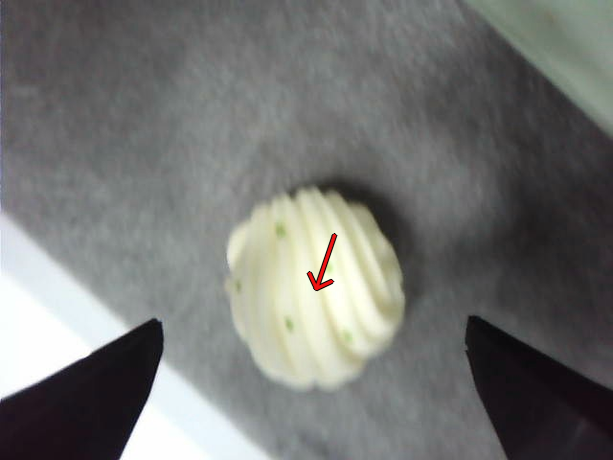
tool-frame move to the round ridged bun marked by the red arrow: Left 0 millimeters, up 14 millimeters, back 0 millimeters
